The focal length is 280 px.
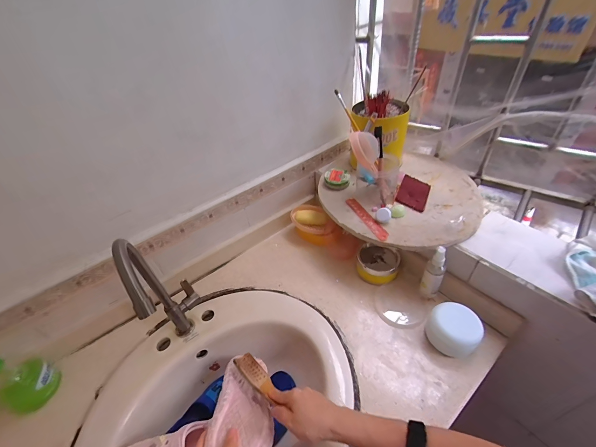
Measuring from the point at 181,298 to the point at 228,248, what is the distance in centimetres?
20.2

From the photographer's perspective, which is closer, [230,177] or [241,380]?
[241,380]

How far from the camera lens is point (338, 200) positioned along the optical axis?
69.0 centimetres

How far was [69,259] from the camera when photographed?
0.56 m

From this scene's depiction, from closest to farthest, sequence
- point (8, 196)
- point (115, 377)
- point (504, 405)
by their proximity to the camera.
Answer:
point (8, 196) → point (115, 377) → point (504, 405)

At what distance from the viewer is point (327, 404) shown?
40.6 centimetres

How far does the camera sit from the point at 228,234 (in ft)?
2.44

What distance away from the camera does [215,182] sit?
0.67 m

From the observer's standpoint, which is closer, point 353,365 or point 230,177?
point 353,365

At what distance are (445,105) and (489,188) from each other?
0.848 ft

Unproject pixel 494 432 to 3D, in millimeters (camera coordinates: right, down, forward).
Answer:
(501, 531, 703)

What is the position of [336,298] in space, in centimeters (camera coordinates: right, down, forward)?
(9.1, 17.7, 64.9)

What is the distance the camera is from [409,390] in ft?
1.64

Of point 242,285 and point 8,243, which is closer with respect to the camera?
point 8,243

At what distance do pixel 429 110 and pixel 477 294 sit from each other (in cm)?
55.8

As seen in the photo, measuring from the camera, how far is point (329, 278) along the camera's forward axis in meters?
0.69

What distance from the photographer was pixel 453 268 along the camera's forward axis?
0.59 meters

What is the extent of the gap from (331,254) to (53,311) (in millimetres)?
623

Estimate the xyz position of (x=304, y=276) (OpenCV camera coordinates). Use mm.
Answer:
(17, 134, 704)

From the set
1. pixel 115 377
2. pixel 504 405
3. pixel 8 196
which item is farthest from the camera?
pixel 504 405

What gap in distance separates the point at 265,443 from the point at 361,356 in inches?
8.98

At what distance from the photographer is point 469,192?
26.78 inches

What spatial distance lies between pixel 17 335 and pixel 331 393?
24.27 inches
